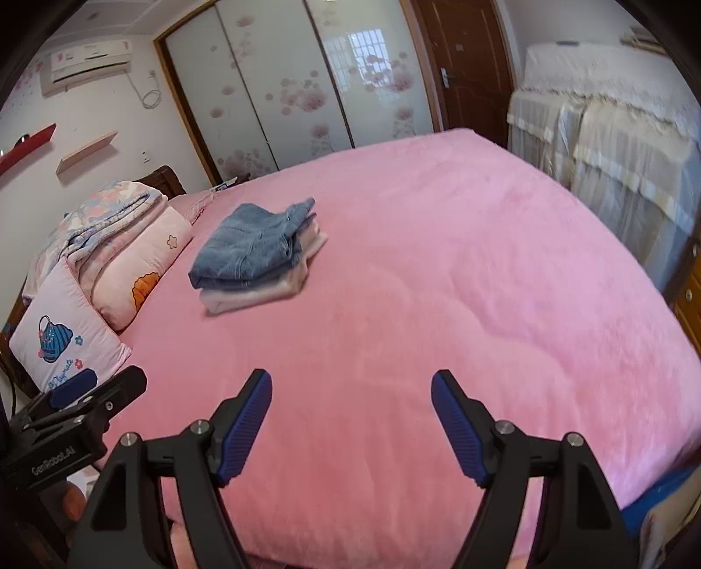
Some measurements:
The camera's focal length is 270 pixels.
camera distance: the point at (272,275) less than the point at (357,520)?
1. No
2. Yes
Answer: 1
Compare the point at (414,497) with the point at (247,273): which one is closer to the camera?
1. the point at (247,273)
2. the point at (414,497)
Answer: 2
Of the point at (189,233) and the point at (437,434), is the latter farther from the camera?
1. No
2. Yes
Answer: 1
